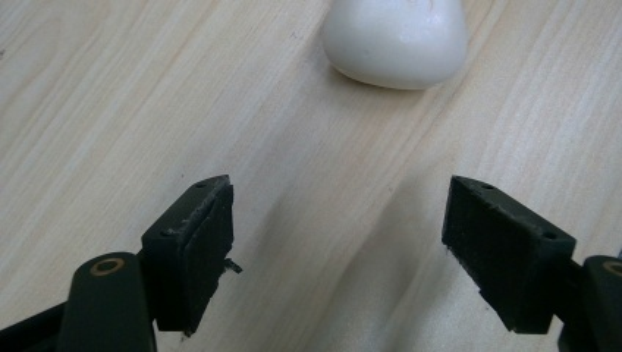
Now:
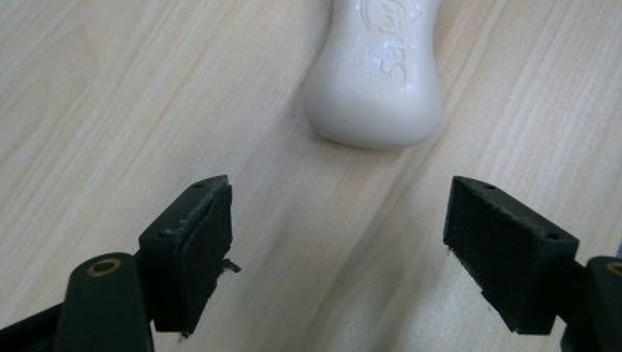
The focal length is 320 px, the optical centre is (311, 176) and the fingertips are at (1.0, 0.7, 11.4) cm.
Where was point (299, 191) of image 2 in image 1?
[315, 134]
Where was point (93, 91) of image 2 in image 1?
[105, 31]
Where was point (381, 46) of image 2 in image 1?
out of view
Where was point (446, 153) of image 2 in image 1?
[467, 100]
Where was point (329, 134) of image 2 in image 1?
[349, 69]
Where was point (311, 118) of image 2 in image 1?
[331, 51]
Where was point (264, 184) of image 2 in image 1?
[279, 126]
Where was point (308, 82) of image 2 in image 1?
[328, 21]
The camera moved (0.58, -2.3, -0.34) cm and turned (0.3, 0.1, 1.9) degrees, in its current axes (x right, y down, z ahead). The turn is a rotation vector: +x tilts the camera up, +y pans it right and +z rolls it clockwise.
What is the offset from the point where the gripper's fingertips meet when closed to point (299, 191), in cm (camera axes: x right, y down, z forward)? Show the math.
In image 1: (315, 134)
Lens distortion: small
Without the rotation = (315, 134) rotated by (-0.3, -0.1, -1.9) degrees = (313, 136)
Disparity in y = 136 - 191 = -55 px
Pixels from centre = 136 - 176 = -40 px
Depth = (focal length · move down - pixels from centre · move ahead) / disparity = (320 · (-2.3) - (-40) · (-0.34)) / (-55) = (-736 - 13.6) / (-55) = -749.6 / (-55) = 13.6 cm
Right of the camera = (x - centre x) · depth / focal length = (299 - 311) · 13.6 / 320 = -0.5 cm
Down from the camera = (y - centre y) · depth / focal length = (191 - 176) · 13.6 / 320 = 0.6 cm
From the fingertips = (right, down, depth) - fingertips = (-0.5, 0.6, 13.6) - (1.0, 0.7, 11.4) = (-1.5, -0.1, 2.2) cm
Between the fingers? no
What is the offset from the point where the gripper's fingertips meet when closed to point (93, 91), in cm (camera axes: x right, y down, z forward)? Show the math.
In image 1: (105, 31)
Lens distortion: small
Without the rotation = (105, 31) rotated by (-0.3, -0.1, -1.9) degrees = (100, 40)
Disparity in y = 40 - 91 = -51 px
Pixels from centre = 40 - 176 = -136 px
Depth = (focal length · move down - pixels from centre · move ahead) / disparity = (320 · (-2.3) - (-136) · (-0.34)) / (-51) = (-736 - 46.24) / (-51) = -782.24 / (-51) = 15.3 cm
Right of the camera ≈ -10.6 cm
Down from the camera ≈ -4.1 cm
From the fingertips = (right, down, depth) - fingertips = (-10.6, -4.1, 15.3) - (1.0, 0.7, 11.4) = (-11.6, -4.8, 3.9) cm
Between the fingers? no
